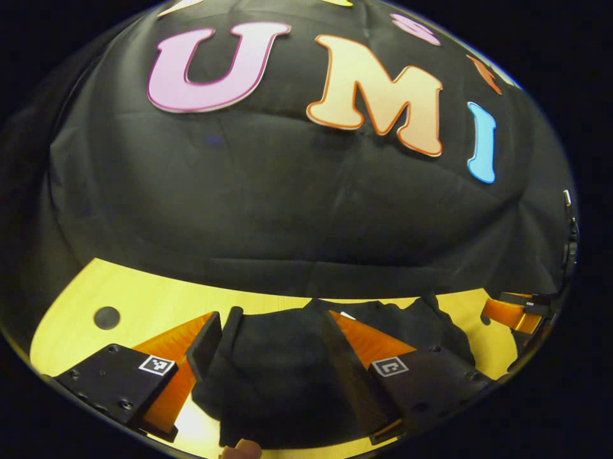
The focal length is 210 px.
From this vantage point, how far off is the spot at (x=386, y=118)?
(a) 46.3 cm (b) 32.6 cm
b
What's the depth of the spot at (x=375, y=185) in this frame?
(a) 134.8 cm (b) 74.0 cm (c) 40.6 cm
c
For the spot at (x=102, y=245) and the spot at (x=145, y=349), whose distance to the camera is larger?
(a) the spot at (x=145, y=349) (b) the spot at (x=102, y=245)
b
